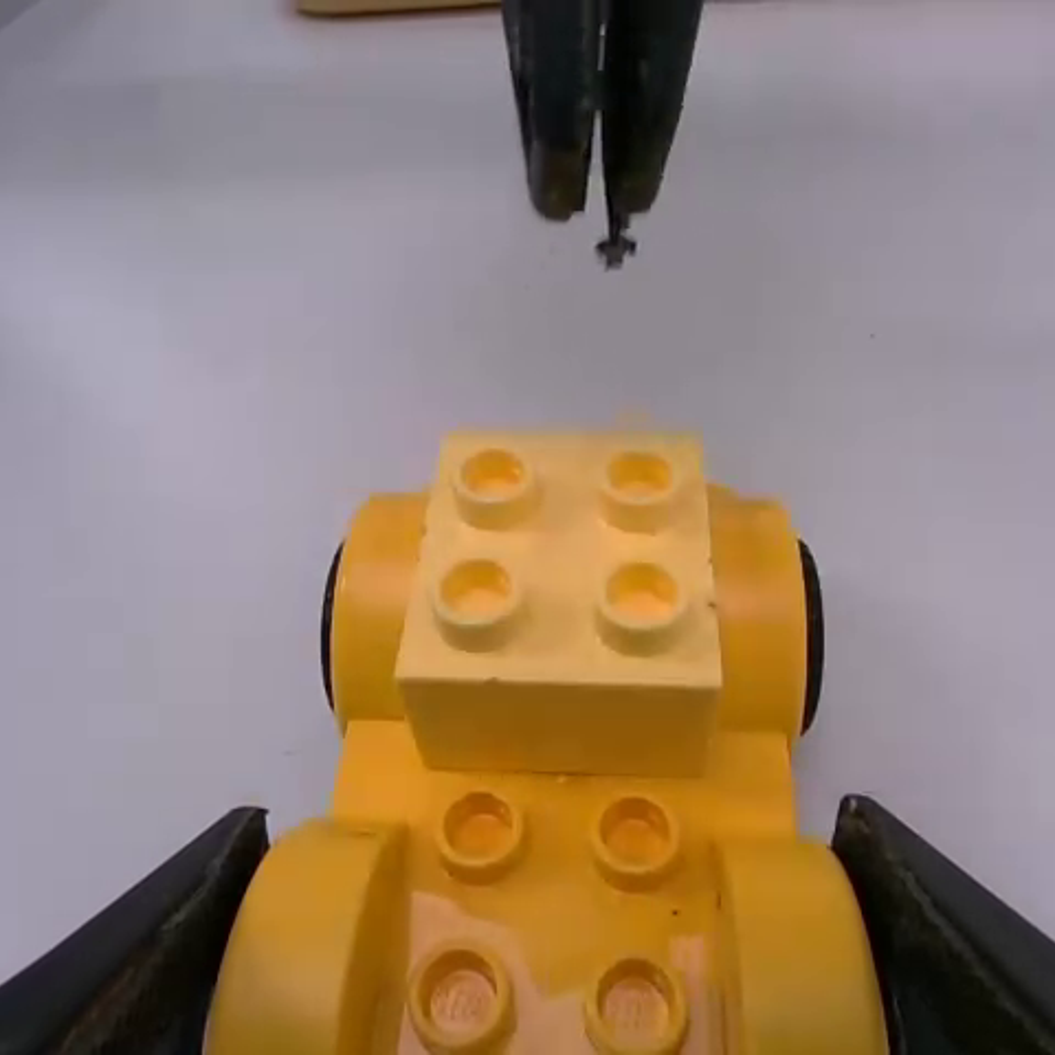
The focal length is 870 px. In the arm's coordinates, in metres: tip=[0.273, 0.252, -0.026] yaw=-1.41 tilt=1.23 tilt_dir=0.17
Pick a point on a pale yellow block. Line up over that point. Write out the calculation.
Pale yellow block: pixel (557, 713)
Where the gripper would land: (554, 853)
Gap right in the picture ~ 0.001 m
Gap up in the picture ~ 0.006 m
Picture right, in the arm's axes = (cos(yaw), sin(yaw)) = (cos(-1.41), sin(-1.41)) = (0.160, -0.987)
Picture up, in the arm's axes = (-sin(yaw), cos(yaw)) = (0.987, 0.160)
Move = gap right * picture right + gap up * picture up = 0.001 * (0.160, -0.987) + 0.006 * (0.987, 0.160) = (0.006, 0.000) m
New position = tip + move = (0.273, 0.252) + (0.006, 0.000) = (0.279, 0.252) m
Length of the move = sqrt(0.006**2 + 0.000**2) = 0.006 m
Lined up before moving (within 0.02 m)? 0.006 < 0.02, so yes
